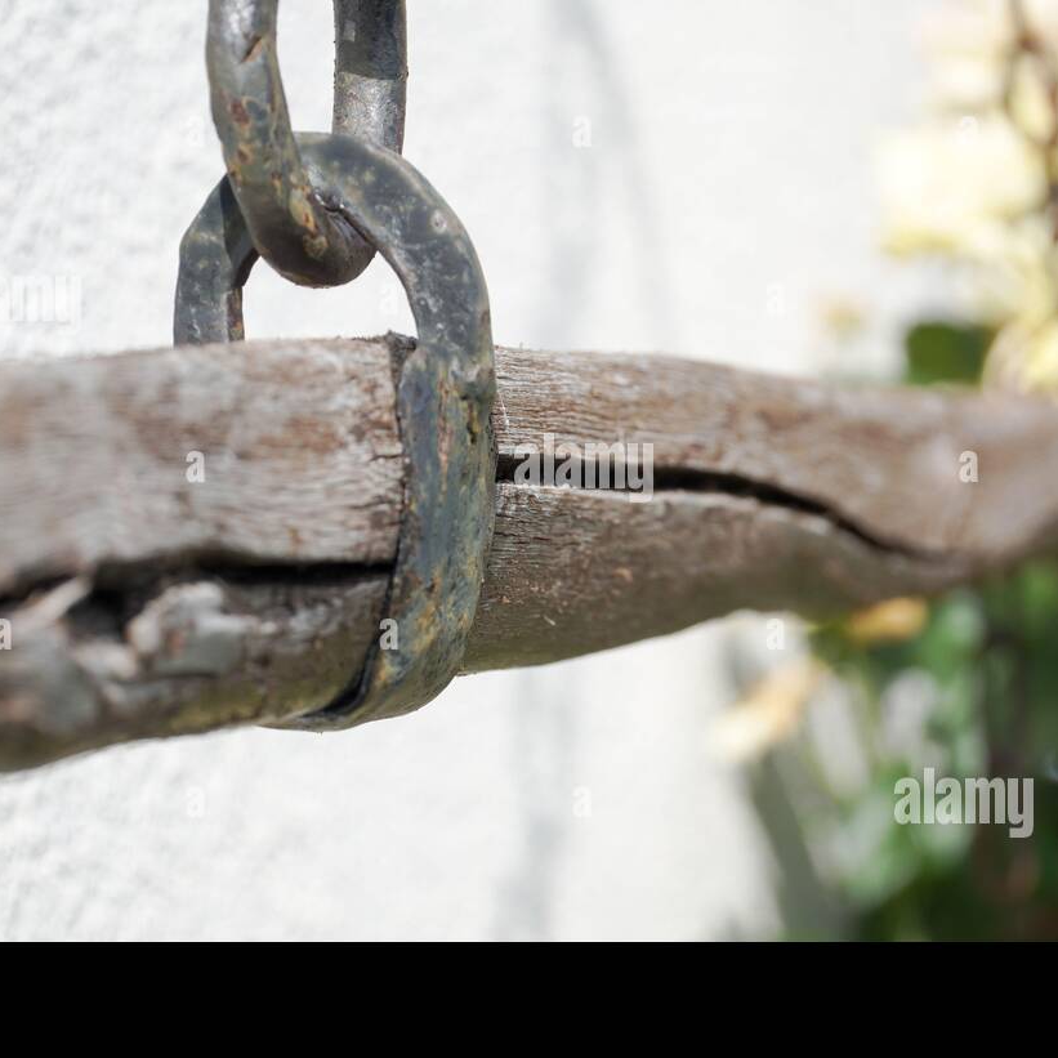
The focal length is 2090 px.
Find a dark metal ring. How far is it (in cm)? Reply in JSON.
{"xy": [423, 403], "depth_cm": 35.2}
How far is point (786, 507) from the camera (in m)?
0.470
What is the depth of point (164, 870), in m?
0.518
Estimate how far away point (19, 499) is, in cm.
31.3
